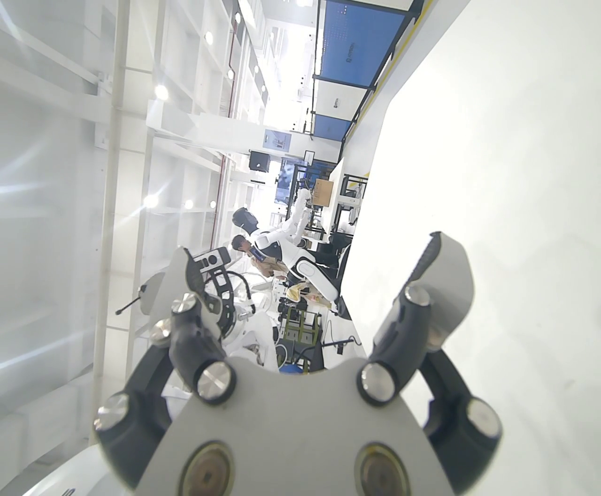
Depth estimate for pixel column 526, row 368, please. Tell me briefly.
Pixel column 526, row 368 has a depth from the camera of 14.4 cm.
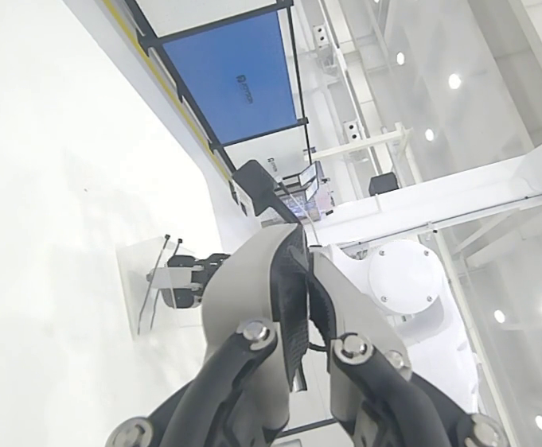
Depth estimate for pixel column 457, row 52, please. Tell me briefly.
Pixel column 457, row 52 has a depth from the camera of 389.5 cm.
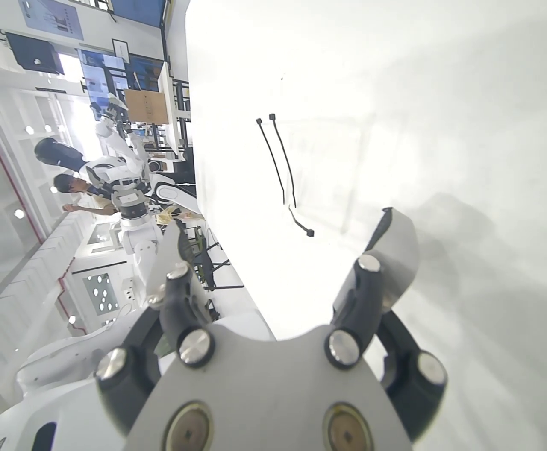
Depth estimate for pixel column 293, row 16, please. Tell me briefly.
Pixel column 293, row 16 has a depth from the camera of 17.6 cm.
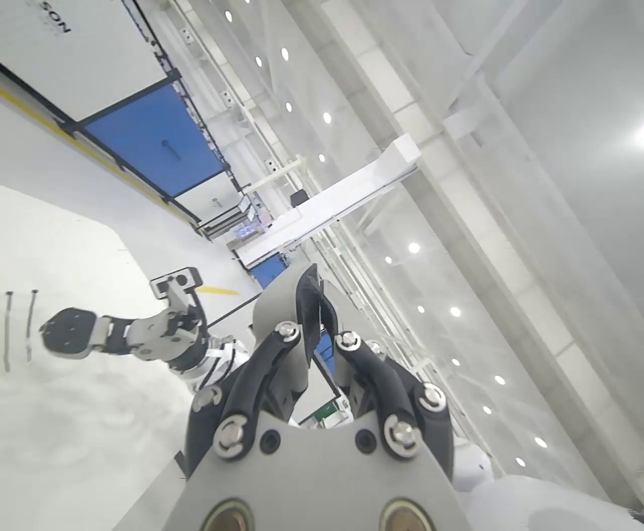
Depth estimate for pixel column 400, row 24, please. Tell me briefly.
Pixel column 400, row 24 has a depth from the camera of 222.8 cm.
